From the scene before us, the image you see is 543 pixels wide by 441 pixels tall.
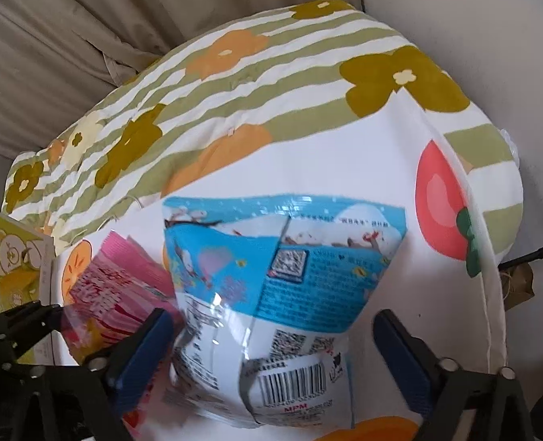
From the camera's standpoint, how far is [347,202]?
95 millimetres

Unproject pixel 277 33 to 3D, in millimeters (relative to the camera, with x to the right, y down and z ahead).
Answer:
(19, -547, 566)

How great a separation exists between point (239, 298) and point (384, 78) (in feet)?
1.56

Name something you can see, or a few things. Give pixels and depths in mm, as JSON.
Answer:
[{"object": "blue snack packet", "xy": [283, 290], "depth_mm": 75}]

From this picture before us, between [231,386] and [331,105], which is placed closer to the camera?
[231,386]

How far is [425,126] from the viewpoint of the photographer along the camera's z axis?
12.1 centimetres

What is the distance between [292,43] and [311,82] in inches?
8.11

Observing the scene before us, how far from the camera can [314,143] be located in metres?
0.17

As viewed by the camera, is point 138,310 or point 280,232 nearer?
point 280,232

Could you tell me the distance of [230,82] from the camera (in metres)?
0.52

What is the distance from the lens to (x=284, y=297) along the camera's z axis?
0.07 meters

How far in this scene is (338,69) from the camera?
0.43 meters

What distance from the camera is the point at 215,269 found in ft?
0.27

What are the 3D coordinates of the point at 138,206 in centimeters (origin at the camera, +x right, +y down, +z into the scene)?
(-25.6, -3.2, 42.9)

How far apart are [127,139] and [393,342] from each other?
2.360ft

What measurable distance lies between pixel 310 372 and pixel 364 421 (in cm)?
6.4

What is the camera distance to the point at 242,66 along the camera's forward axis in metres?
0.54
